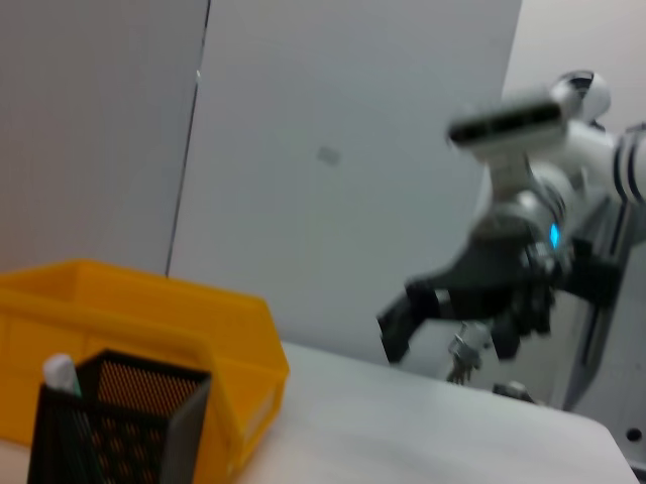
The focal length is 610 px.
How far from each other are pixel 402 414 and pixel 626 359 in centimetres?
152.2

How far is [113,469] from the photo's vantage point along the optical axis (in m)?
0.322

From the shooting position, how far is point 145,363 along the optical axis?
38.7cm

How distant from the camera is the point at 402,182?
0.817 m

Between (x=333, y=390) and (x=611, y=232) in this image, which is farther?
(x=611, y=232)

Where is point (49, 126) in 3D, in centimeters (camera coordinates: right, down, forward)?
(-24.8, -11.0, 57.7)

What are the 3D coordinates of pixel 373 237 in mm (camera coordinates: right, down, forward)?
(77, -10, 830)

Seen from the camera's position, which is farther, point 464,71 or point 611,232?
point 611,232

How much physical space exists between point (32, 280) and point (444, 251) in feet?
1.672

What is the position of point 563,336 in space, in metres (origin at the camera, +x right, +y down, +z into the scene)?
(0.989, 0.368, 2.483)

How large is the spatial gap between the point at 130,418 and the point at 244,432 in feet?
0.438

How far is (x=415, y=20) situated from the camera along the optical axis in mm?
793

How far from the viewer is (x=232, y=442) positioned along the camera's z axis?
0.420 metres

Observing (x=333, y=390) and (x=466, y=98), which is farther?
(x=466, y=98)

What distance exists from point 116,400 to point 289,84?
1.782ft

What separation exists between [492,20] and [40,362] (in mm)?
650

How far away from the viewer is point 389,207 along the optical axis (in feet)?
2.700

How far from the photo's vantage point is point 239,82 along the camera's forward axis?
2.739 ft

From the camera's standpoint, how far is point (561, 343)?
2.498 meters

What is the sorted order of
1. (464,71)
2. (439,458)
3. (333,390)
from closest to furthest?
1. (439,458)
2. (333,390)
3. (464,71)

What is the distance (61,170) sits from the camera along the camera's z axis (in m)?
0.606

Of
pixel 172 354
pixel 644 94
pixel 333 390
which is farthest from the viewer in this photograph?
pixel 644 94

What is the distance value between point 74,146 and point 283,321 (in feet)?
1.227
